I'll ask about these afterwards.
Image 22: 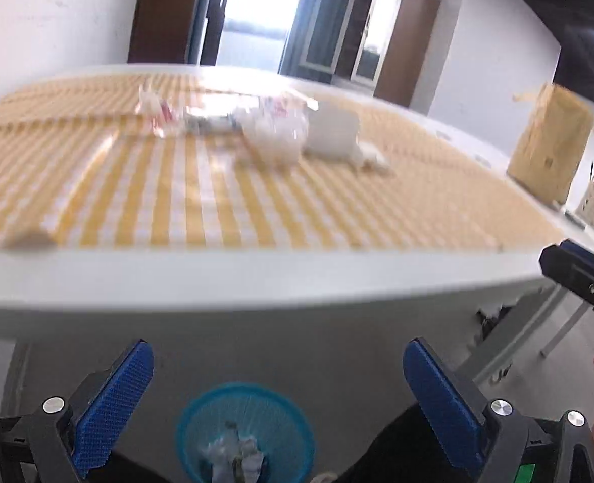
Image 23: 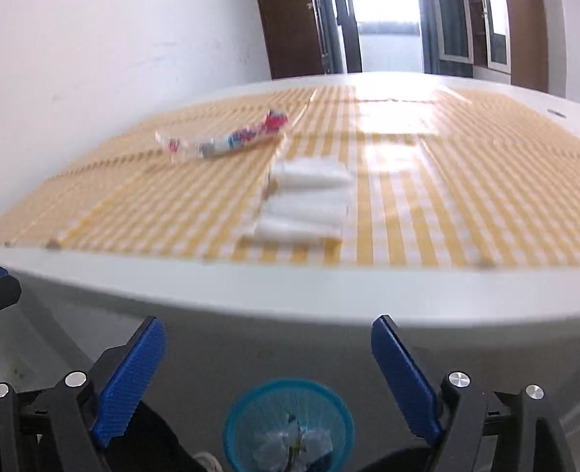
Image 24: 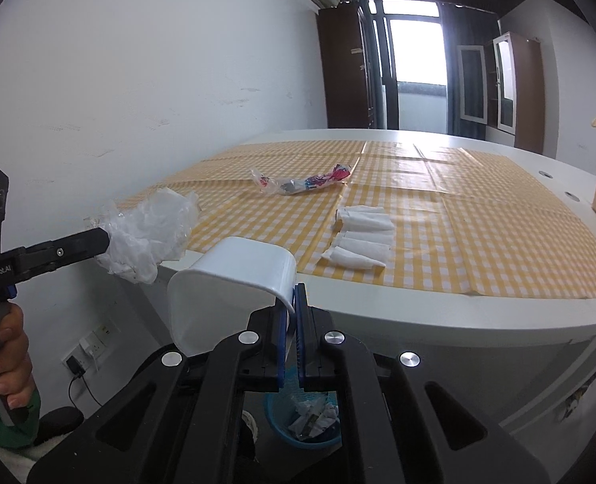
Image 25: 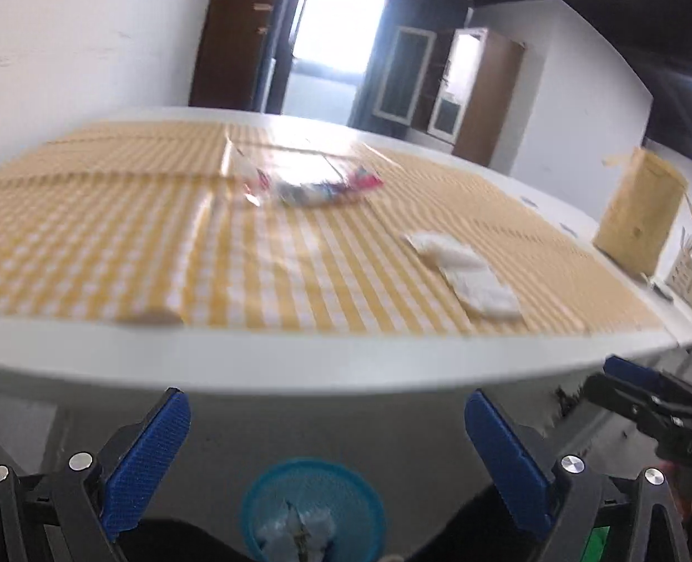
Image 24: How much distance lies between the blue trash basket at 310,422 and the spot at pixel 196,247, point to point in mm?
About 647 millimeters, straight-line.
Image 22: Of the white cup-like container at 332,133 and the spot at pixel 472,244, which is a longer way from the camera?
The white cup-like container at 332,133 is further away.
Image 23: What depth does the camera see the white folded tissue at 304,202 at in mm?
It's roughly 262 millimeters from the lens.
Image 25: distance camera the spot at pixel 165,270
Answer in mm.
That's 200 millimeters.
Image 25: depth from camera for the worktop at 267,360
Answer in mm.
I'd say 166 millimeters.
